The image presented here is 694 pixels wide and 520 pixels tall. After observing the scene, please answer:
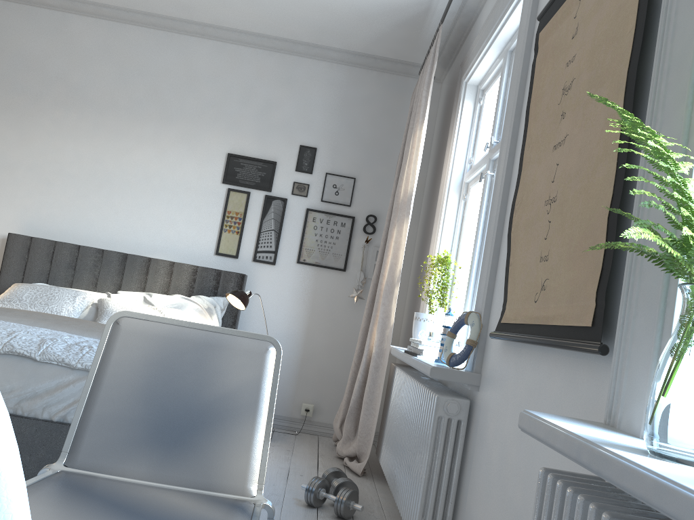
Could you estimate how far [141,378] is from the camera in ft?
4.53

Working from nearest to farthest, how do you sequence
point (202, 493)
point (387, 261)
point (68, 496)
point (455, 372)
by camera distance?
1. point (68, 496)
2. point (202, 493)
3. point (455, 372)
4. point (387, 261)

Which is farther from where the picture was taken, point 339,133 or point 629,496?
point 339,133

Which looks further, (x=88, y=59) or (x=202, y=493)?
(x=88, y=59)

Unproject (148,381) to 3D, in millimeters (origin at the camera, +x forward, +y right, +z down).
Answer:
(1381, -457, 254)

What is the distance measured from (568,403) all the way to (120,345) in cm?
106

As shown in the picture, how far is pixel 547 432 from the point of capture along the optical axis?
1.05 metres

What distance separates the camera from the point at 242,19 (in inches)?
168

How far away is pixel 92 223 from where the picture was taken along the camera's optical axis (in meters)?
4.39

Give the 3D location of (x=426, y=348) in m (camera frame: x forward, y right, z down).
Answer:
(2.65, 0.35, 0.34)

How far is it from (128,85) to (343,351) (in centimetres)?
254

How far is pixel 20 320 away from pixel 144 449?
1.97 metres

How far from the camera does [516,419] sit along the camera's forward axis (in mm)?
1749

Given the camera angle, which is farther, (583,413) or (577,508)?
(583,413)

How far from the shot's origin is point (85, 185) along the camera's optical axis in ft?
14.5

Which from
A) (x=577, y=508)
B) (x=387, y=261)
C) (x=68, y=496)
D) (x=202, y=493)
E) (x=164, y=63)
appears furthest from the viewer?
(x=164, y=63)

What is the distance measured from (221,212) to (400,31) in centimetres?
179

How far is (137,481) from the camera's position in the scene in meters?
1.31

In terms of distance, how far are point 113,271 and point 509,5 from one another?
120 inches

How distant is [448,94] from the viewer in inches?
165

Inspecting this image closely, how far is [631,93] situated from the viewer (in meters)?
1.29

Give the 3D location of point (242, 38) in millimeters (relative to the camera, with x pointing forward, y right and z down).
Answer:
(4462, -773, -1730)

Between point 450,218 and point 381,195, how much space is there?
111 cm
